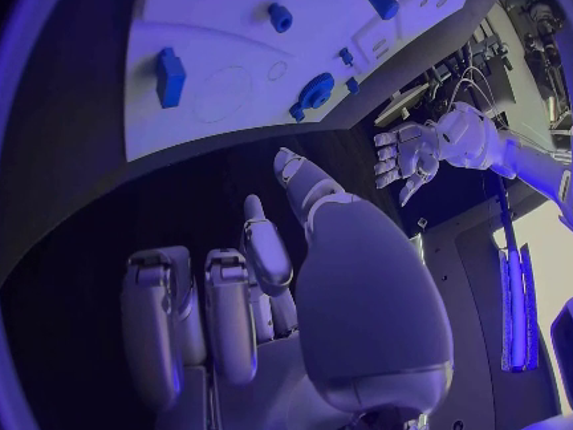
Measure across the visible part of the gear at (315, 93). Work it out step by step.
Physical span ≈ 5.8 cm
Edge pixels: (302, 107), (332, 77)
Apparent span = √((332 - 302)² + (107 - 77)²) = 42 px
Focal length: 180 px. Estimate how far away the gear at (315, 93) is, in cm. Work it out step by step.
Depth = focal length × physical span / apparent span = 180 × 5.8 / 42 = 24.9 cm
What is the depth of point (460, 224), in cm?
199.3
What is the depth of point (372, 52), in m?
0.206
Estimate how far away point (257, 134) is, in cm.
27.6
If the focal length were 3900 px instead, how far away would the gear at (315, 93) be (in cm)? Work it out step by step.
Depth = focal length × physical span / apparent span = 3900 × 5.8 / 42 = 538.6 cm
